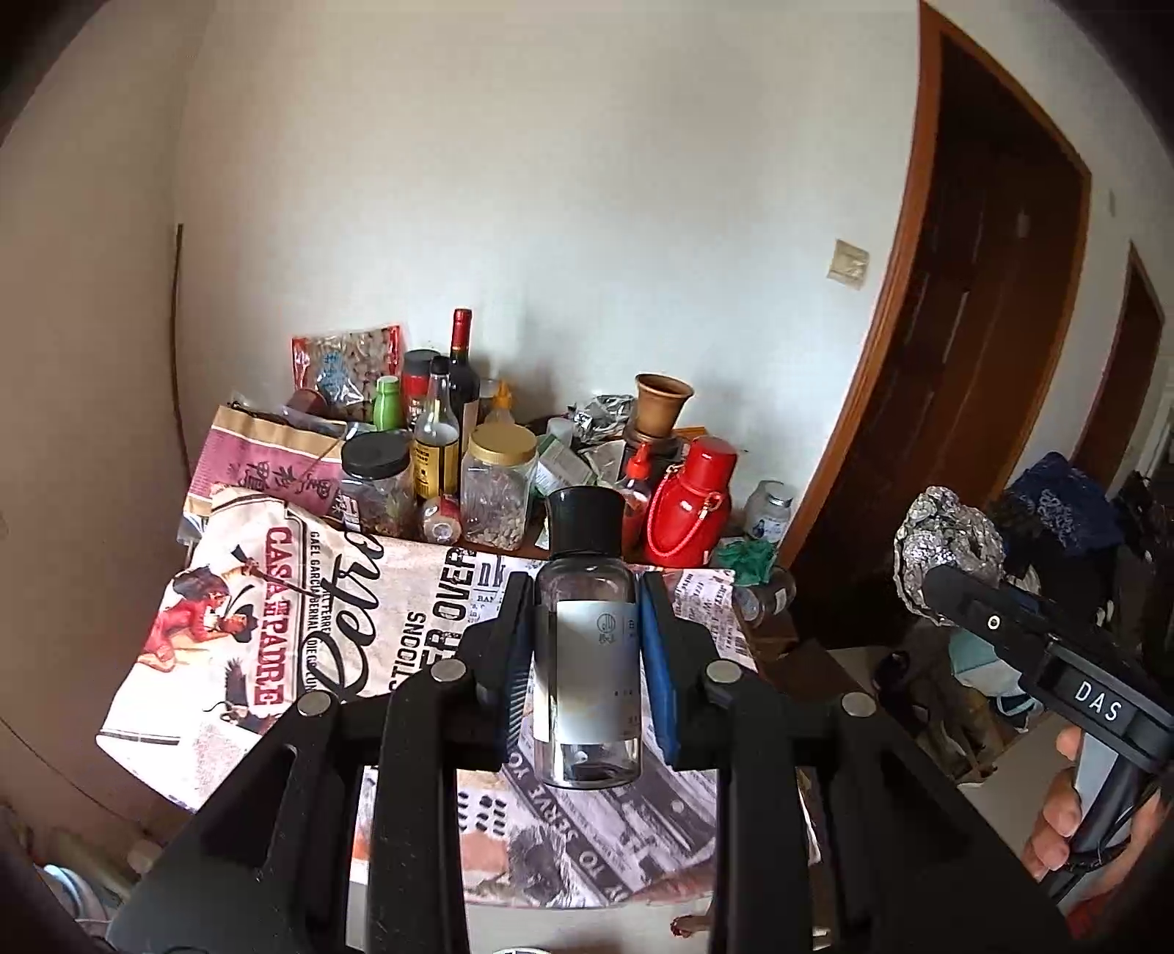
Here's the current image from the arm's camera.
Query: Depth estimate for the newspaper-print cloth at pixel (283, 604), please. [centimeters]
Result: 44.7 cm.
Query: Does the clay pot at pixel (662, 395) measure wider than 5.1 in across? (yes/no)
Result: No.
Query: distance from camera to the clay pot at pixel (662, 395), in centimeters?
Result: 60.7 cm.
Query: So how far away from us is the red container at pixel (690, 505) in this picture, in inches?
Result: 22.4 in.
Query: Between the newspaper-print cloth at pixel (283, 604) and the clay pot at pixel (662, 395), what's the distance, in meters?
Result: 0.569 m.
